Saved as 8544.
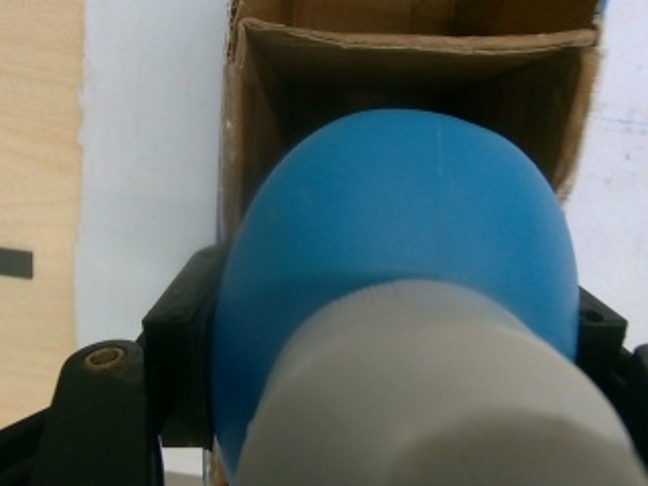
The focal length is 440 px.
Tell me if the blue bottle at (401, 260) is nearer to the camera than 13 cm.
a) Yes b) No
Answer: a) Yes
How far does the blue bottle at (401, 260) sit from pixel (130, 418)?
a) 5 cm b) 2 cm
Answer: a) 5 cm
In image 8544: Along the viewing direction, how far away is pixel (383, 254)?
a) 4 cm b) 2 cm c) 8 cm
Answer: c) 8 cm
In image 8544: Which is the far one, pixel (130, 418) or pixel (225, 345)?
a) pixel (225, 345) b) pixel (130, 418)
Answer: a) pixel (225, 345)
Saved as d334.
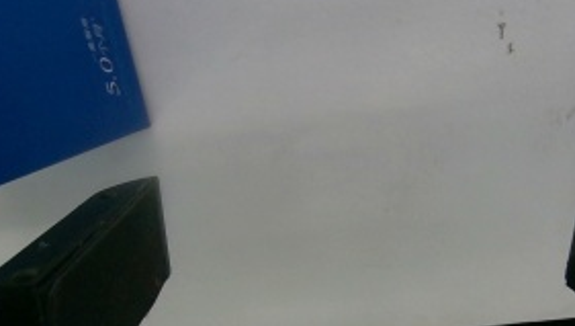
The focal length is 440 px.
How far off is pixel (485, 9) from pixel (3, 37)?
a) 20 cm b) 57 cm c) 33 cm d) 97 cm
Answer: a) 20 cm
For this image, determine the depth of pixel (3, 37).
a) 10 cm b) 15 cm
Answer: b) 15 cm
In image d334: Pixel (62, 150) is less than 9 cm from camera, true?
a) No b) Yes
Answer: a) No
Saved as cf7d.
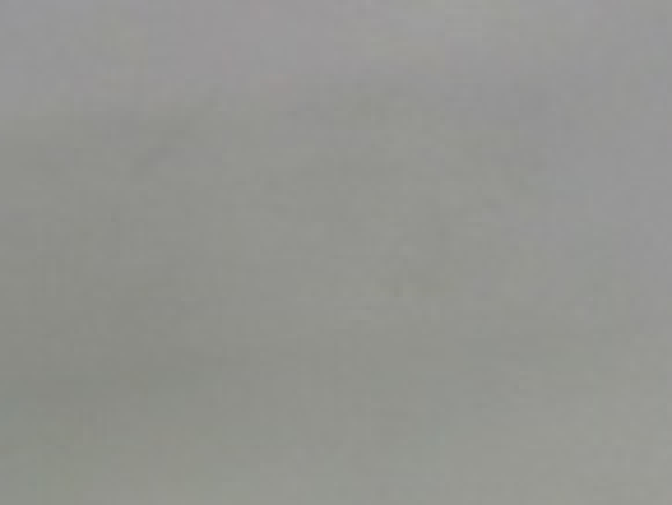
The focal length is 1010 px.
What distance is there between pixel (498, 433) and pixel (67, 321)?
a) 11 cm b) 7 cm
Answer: a) 11 cm
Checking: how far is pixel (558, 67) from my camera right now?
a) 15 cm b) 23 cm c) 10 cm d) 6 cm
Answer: b) 23 cm
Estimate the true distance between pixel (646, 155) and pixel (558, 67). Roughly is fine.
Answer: 3 cm
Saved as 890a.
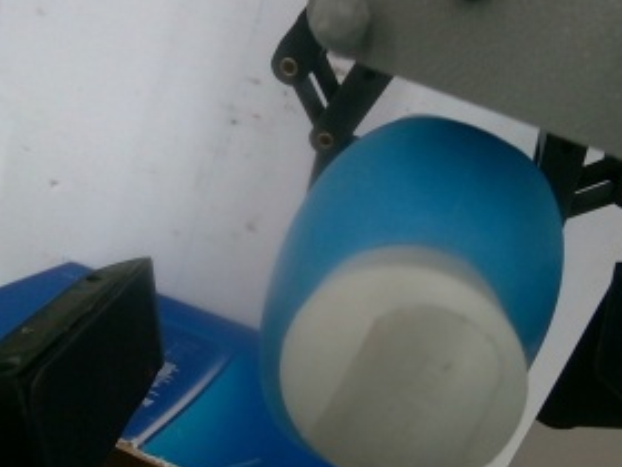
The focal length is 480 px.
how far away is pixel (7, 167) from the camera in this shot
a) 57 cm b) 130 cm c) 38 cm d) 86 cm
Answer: c) 38 cm
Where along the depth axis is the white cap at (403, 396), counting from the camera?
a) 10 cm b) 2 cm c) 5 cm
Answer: c) 5 cm
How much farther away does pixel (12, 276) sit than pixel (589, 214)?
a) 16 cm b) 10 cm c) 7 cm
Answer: c) 7 cm
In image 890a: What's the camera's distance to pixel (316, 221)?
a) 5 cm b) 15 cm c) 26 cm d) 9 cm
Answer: d) 9 cm
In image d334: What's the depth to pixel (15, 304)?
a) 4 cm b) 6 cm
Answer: b) 6 cm
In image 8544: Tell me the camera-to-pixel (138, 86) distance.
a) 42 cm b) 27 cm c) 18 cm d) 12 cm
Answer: b) 27 cm
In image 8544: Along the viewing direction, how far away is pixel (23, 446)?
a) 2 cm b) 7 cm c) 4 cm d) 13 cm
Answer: b) 7 cm
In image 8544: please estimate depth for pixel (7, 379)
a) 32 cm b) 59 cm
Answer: a) 32 cm
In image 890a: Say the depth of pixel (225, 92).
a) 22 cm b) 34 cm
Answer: b) 34 cm
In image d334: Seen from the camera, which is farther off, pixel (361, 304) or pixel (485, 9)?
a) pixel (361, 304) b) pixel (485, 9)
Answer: a) pixel (361, 304)
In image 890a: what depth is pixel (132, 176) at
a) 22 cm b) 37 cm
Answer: b) 37 cm
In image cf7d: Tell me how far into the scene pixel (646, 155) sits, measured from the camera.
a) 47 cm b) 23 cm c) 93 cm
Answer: b) 23 cm
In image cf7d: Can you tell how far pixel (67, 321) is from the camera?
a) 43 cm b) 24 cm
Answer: b) 24 cm
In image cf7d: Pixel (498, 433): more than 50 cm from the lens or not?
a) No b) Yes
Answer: a) No
